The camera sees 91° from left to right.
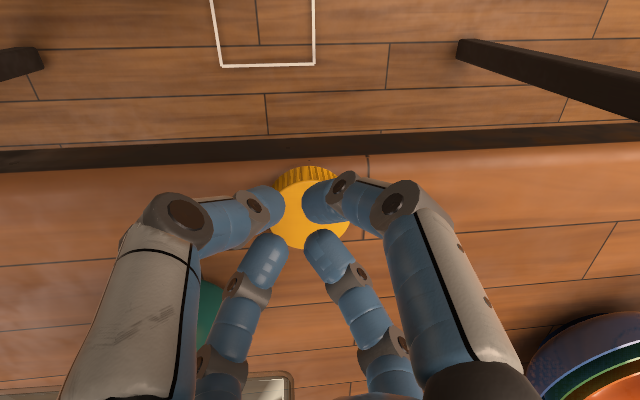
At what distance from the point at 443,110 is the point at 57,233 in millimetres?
1062

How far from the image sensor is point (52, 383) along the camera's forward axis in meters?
0.263

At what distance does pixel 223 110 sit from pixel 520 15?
905 millimetres

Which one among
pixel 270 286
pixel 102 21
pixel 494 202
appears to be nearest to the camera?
pixel 270 286

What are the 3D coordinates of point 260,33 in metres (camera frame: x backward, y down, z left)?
(-0.863, -0.453, 0.162)

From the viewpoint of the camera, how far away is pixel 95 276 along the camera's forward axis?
0.208m

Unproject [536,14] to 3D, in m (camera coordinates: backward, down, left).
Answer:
(-0.910, -0.532, -0.621)

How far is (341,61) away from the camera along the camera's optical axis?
923mm

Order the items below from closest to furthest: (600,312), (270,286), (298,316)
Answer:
(270,286) → (298,316) → (600,312)

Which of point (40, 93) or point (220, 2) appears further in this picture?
point (40, 93)

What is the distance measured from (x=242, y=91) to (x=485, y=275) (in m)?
0.866

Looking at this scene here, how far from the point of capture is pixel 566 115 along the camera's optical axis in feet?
3.583

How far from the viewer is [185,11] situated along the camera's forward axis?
2.686 ft

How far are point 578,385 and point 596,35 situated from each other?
1.146 meters

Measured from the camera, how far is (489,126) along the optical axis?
1.084m

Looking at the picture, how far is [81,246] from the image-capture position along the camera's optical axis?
0.194 metres

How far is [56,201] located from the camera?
0.177m

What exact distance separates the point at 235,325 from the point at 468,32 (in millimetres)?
1069

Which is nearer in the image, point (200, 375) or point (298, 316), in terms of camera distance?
point (200, 375)

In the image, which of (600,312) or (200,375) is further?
(600,312)

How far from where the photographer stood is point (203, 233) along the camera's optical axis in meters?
0.071

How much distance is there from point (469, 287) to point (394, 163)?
14.2 centimetres

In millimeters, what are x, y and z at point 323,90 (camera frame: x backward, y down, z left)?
(-962, -332, -11)
